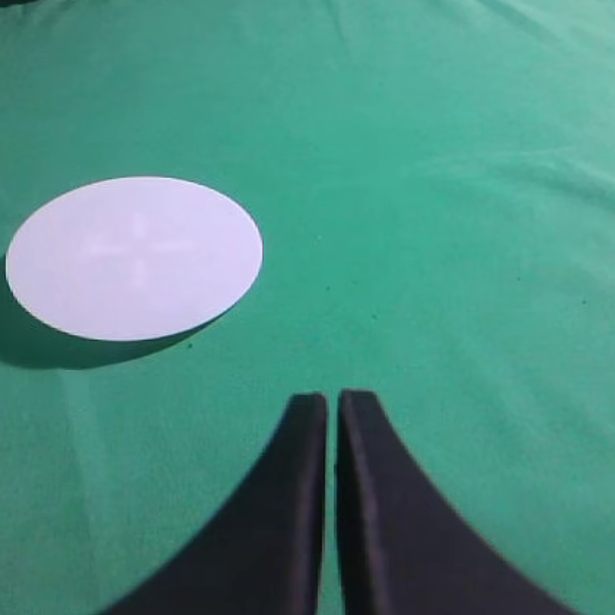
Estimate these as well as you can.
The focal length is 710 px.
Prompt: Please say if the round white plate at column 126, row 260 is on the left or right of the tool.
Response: Left

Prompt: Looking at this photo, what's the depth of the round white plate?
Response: 0.342 m

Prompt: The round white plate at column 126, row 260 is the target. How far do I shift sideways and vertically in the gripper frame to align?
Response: Left by 0.097 m; down by 0.051 m

